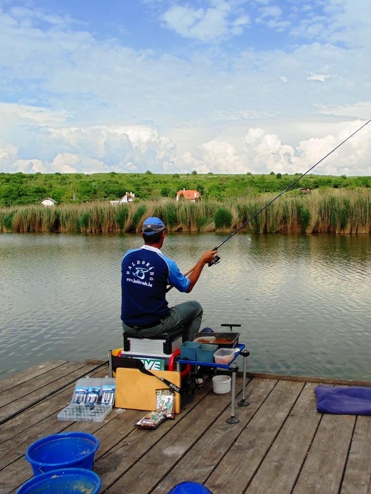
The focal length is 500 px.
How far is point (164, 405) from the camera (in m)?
4.58
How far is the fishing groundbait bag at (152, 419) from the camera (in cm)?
435.2
